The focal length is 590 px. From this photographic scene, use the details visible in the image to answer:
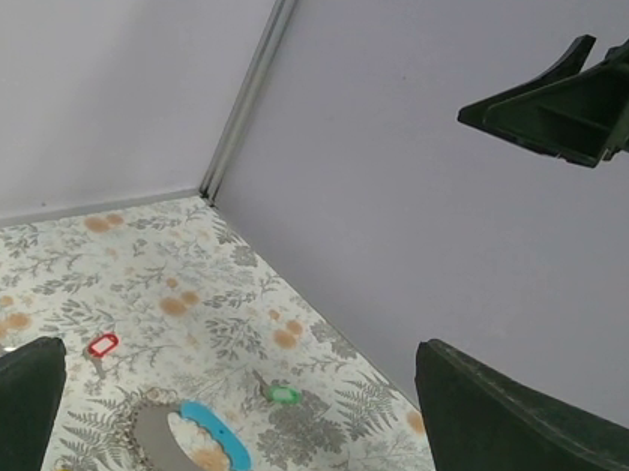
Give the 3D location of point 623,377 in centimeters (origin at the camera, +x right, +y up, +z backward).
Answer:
(41.5, -19.3, -82.2)

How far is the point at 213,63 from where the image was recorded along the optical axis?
3.242 ft

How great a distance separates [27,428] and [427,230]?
34.08 inches

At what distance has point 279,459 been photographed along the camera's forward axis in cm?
71.9

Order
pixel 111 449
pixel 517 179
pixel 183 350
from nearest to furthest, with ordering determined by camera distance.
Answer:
pixel 111 449 < pixel 183 350 < pixel 517 179

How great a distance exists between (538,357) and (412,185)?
1.047 ft

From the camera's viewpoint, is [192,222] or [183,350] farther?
[192,222]

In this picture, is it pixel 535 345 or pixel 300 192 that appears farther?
pixel 300 192

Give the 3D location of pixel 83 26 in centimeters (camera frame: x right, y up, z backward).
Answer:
(-30.6, 27.7, -75.9)

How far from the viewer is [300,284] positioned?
3.633 ft

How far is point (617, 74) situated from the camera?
417mm

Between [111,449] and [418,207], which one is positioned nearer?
[111,449]

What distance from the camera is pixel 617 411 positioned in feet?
2.732

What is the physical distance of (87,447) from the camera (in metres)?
0.609

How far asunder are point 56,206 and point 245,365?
1.335 ft

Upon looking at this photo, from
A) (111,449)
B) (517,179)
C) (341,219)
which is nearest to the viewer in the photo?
(111,449)

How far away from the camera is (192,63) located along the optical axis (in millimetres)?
951

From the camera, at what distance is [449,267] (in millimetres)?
938

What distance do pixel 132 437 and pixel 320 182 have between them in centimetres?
56.1

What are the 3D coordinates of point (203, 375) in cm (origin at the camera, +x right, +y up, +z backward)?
(-15.1, -19.0, -77.1)

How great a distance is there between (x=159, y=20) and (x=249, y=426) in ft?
1.930

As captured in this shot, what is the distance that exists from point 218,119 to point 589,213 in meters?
0.636

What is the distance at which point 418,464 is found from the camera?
824 millimetres
